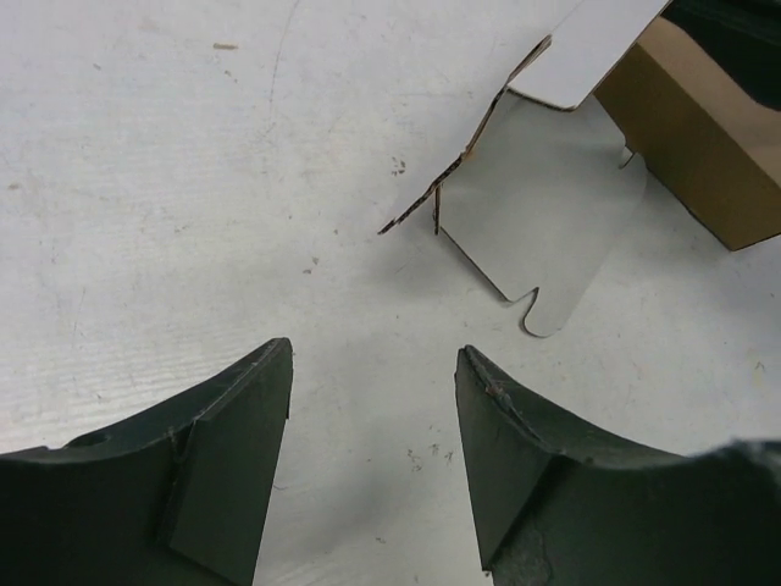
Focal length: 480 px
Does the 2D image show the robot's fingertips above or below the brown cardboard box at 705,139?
below
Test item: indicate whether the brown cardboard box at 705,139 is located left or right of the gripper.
right
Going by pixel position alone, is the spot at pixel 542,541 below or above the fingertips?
below
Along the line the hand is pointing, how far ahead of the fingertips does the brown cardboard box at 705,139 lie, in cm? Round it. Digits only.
18
